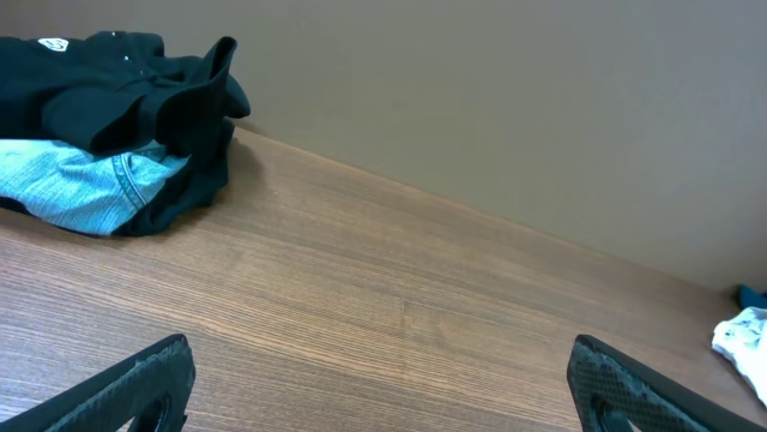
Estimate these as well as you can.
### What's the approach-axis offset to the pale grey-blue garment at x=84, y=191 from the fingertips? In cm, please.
Roughly 20.5 cm ahead of the tips.

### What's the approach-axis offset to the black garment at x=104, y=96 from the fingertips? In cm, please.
Roughly 26.9 cm ahead of the tips.

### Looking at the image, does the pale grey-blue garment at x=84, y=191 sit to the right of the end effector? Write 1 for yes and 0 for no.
0

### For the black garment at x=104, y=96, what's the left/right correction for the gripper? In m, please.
It comes to 0.239 m left.

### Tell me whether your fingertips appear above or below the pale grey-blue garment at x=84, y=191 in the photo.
In the photo, the fingertips are below the pale grey-blue garment at x=84, y=191.

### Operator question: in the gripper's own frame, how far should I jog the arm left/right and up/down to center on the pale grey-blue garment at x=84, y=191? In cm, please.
Move the gripper 23.2 cm left and 4.1 cm down.

